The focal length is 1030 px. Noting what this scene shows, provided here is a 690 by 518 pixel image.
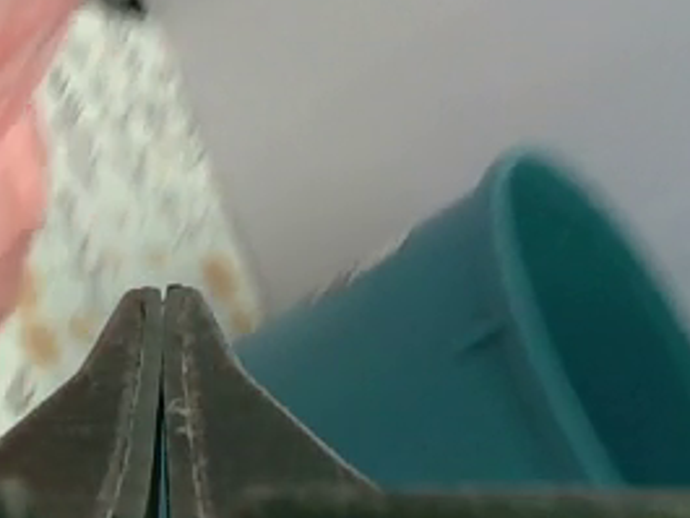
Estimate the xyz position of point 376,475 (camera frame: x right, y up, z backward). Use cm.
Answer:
(1.2, -9.5, -46.9)

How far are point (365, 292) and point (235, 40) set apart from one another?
38.1cm

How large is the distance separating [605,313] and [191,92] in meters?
0.38

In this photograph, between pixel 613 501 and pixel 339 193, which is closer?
pixel 613 501

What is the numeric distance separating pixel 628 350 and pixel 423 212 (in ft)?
0.57

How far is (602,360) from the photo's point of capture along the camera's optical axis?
632 mm

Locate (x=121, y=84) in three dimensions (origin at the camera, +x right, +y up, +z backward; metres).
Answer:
(-0.173, 0.135, -0.769)

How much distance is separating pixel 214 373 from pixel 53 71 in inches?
25.53

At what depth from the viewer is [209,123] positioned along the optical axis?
825 mm

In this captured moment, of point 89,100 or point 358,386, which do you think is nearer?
point 358,386

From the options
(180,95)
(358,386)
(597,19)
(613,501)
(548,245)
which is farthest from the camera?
(180,95)

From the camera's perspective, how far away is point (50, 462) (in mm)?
82

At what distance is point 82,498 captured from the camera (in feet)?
0.24

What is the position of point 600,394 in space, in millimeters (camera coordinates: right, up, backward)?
(144, -77, -632)

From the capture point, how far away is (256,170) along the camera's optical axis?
803 millimetres

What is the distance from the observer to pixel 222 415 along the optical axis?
0.315 feet

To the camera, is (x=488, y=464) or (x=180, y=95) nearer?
(x=488, y=464)

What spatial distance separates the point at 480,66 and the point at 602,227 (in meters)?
0.17

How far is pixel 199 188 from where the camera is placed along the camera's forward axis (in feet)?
2.60

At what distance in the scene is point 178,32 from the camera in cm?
84.5

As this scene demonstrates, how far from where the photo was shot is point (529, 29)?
0.70 m

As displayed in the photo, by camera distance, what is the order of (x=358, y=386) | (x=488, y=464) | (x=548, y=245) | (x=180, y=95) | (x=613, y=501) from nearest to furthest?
(x=613, y=501)
(x=488, y=464)
(x=358, y=386)
(x=548, y=245)
(x=180, y=95)

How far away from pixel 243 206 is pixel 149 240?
0.11 m
